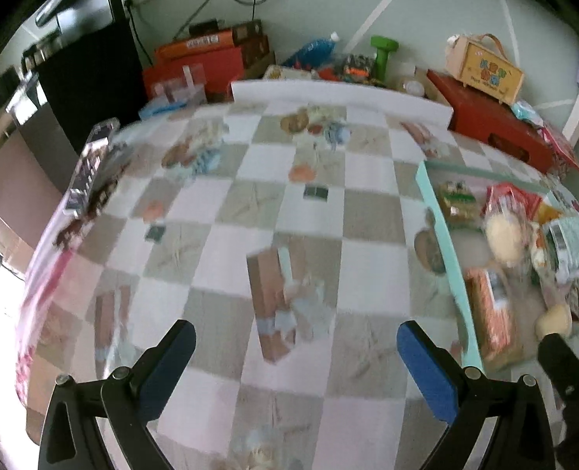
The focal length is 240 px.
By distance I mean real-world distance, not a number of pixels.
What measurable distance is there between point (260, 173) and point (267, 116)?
12.3 cm

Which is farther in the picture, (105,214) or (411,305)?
(105,214)

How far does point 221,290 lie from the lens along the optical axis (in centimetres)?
18.9

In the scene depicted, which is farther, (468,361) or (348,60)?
(348,60)

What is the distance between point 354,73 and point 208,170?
453 millimetres

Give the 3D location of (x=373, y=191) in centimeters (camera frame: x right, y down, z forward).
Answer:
(9.0, -4.8, 24.5)

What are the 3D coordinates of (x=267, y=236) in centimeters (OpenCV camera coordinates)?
(-2.0, 0.1, 21.7)

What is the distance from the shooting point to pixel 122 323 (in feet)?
0.573

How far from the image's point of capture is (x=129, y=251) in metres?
0.218

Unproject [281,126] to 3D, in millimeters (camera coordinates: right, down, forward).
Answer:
(-12, -152, 312)

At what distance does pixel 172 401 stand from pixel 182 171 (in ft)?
0.850

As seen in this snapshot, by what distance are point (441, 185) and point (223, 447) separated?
319 millimetres

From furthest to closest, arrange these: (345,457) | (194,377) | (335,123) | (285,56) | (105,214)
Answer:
(285,56) → (335,123) → (105,214) → (194,377) → (345,457)

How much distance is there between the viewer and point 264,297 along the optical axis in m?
0.185

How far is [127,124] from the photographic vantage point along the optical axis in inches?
18.50

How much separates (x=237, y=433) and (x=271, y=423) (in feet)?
0.089

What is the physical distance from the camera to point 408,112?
34.6 cm

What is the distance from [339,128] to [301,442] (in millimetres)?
351

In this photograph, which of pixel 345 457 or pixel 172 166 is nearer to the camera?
pixel 345 457

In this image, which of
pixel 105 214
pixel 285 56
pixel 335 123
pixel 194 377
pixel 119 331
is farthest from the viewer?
pixel 285 56

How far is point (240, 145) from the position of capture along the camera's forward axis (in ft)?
0.976

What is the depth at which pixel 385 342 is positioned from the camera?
6.21 inches

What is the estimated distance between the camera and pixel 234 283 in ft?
0.631
